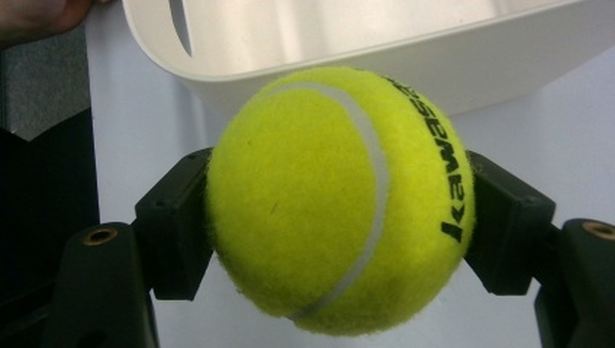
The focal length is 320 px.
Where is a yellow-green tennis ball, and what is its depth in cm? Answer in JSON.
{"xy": [341, 199], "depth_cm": 6.6}
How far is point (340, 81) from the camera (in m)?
0.076
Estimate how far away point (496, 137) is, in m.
0.240
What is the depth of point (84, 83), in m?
1.044
